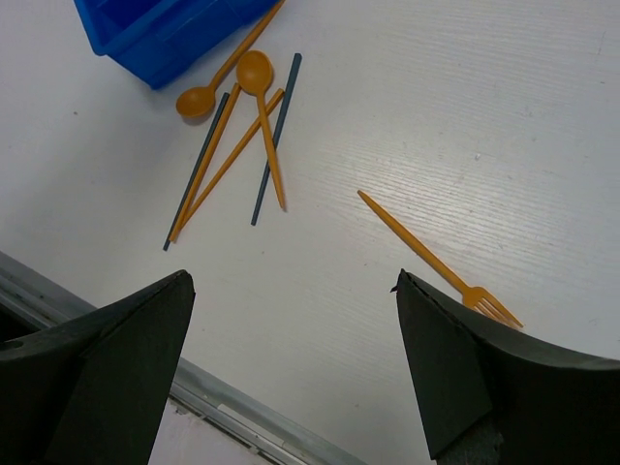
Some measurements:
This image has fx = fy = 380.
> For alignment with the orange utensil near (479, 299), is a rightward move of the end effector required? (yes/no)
yes
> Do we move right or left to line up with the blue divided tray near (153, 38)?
left
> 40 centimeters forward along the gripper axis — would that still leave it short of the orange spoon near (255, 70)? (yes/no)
no
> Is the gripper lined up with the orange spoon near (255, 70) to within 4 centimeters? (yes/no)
no
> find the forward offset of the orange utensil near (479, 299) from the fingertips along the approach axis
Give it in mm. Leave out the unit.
78
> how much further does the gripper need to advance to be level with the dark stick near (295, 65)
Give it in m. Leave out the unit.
0.31
